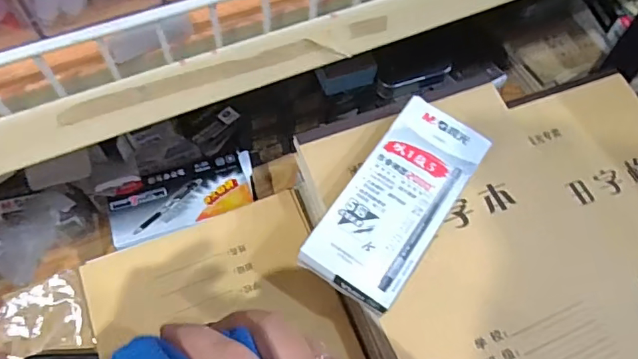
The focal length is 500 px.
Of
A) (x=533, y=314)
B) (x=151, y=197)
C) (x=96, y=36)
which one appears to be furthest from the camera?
(x=151, y=197)

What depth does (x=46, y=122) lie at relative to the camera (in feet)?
0.893

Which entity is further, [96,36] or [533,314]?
[533,314]

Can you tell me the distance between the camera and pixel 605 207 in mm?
438

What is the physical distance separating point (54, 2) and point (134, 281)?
0.205 m

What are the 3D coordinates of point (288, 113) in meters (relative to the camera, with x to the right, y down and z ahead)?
(-0.034, -0.075, 0.570)

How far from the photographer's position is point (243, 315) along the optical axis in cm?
26.4

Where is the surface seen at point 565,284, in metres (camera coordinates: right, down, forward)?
(0.173, 0.074, 0.351)

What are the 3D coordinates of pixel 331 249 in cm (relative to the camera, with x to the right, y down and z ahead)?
(0.8, 4.5, 32.0)

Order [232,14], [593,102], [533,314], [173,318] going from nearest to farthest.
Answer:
[232,14]
[533,314]
[173,318]
[593,102]

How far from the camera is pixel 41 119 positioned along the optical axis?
0.271 metres

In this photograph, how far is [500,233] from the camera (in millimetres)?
362

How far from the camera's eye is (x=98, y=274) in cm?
38.3

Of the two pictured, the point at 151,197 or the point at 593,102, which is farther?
the point at 151,197

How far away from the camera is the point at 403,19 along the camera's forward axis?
1.082 feet

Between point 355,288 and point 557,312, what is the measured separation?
139mm

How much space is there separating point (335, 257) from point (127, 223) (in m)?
0.304

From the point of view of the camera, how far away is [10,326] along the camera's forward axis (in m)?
0.422

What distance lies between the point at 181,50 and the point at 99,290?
0.650 feet

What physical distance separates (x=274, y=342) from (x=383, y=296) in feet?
0.301

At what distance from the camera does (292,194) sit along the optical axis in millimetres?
424

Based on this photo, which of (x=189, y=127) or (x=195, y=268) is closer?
(x=195, y=268)

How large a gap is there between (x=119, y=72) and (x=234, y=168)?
0.295 meters
